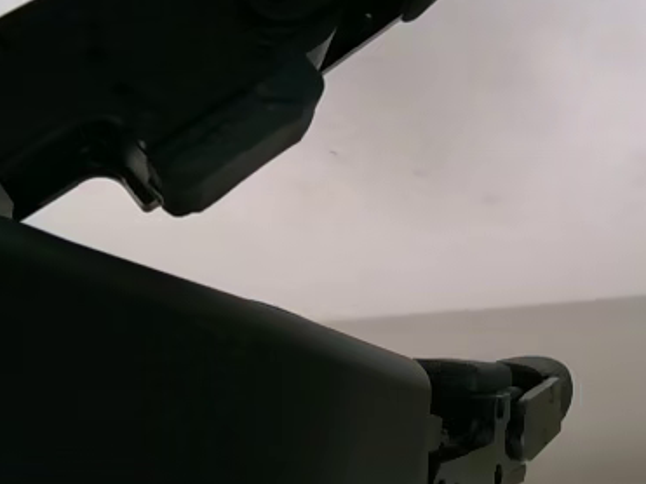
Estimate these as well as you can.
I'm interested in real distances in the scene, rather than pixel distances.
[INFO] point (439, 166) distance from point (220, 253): 0.201m
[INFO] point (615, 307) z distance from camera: 0.669m
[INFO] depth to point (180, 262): 0.578m
